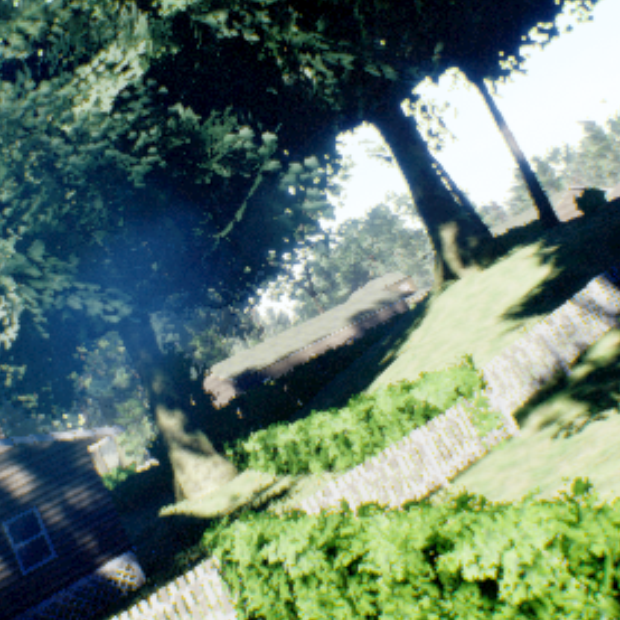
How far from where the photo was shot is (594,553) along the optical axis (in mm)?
5960

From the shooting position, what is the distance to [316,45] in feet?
98.8

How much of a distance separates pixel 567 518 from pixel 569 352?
13483 millimetres

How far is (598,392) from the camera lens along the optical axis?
1787cm

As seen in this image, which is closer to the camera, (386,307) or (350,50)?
(350,50)

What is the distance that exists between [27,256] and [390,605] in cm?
2437

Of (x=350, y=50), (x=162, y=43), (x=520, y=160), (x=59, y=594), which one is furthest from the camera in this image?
(x=520, y=160)

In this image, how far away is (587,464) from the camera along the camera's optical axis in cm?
1376

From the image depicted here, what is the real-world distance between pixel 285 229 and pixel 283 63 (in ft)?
26.2

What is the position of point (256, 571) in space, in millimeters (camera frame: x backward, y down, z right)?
(-11741, 4090, -925)

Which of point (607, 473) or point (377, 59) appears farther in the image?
point (377, 59)

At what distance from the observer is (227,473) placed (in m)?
32.4

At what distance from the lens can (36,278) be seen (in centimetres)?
2737

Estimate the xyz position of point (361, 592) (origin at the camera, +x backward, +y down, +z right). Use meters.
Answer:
(-9.50, 3.50, 0.58)

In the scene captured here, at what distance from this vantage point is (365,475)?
15.8m

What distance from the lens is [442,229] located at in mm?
37801

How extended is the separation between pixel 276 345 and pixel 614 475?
55.7 meters

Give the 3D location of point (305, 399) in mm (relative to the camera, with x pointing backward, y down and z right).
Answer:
(-54024, 6363, -632)

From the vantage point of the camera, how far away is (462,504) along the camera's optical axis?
8577 mm

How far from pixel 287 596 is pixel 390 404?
8870 mm

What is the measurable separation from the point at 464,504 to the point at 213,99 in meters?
22.4

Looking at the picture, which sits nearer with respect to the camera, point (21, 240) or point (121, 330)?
point (21, 240)

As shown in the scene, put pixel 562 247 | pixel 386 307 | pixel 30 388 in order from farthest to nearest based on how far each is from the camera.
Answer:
1. pixel 386 307
2. pixel 30 388
3. pixel 562 247
